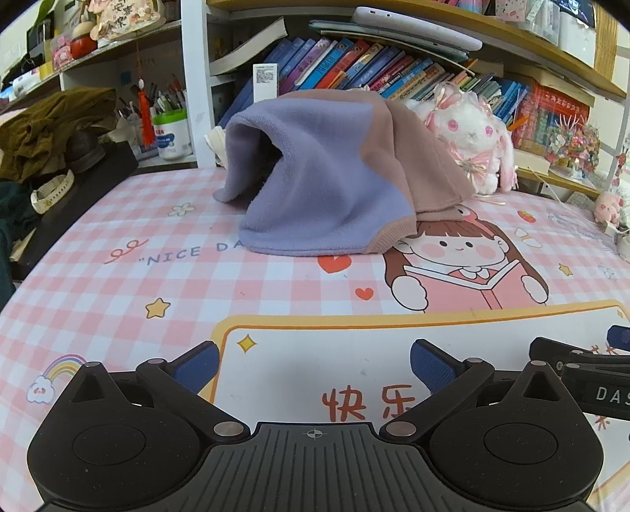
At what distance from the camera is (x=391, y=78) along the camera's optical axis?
0.445 m

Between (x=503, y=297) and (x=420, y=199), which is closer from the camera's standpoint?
(x=503, y=297)

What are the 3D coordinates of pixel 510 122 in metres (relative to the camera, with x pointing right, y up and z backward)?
(0.410, 0.314, -0.460)

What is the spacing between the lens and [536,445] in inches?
1.68

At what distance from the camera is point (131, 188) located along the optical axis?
45.1cm

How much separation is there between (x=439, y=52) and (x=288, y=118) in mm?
375

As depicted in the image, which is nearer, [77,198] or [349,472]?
[349,472]

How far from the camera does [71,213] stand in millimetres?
357

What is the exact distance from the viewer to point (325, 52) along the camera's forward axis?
16.82 inches

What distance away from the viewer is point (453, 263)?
0.295 metres

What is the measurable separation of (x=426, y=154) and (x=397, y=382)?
1.051 feet

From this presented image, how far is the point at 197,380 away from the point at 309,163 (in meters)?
0.208

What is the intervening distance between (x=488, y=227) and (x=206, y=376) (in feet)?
1.288

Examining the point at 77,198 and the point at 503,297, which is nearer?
the point at 503,297

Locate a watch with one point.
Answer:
(51, 189)

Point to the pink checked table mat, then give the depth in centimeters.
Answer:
[165, 283], 26.4 centimeters

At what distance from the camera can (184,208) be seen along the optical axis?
0.380 m

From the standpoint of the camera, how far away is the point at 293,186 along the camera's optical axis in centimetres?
25.9

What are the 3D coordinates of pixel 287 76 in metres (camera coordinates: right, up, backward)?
(-0.053, 0.366, -0.461)
